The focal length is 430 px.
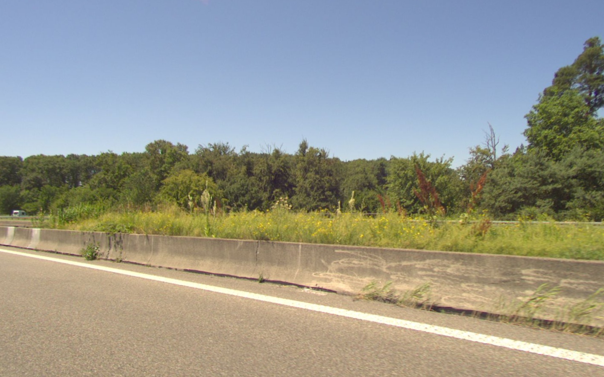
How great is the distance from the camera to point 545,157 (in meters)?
36.4

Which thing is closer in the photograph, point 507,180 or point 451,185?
point 451,185

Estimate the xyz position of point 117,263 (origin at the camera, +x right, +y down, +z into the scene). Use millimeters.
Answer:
(-5138, 2037, 11708)

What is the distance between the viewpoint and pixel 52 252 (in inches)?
584

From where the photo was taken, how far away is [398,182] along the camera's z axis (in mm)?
33167

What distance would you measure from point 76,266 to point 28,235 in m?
7.93

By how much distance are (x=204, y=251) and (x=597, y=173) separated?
116 feet

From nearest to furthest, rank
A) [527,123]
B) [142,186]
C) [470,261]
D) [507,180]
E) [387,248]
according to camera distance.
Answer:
[470,261], [387,248], [507,180], [527,123], [142,186]

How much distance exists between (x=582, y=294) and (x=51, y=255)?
14701 millimetres

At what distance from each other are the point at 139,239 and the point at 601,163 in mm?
36717

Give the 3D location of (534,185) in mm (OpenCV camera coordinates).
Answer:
(19623, -221, 36316)

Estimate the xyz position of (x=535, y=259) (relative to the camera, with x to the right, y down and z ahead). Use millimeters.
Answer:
(3034, 902, 5545)

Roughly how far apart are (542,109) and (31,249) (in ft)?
150

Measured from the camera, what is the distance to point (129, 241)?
11.9 meters

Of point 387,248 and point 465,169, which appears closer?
point 387,248

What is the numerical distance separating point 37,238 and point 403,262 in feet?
50.0

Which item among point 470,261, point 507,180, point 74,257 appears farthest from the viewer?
point 507,180

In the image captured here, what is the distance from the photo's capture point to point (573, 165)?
35282 millimetres

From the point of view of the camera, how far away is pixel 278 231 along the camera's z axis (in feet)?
28.5

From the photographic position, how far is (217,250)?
946 centimetres

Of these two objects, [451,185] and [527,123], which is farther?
[527,123]

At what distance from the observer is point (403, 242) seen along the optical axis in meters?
7.07

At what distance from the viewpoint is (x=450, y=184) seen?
32.9 m
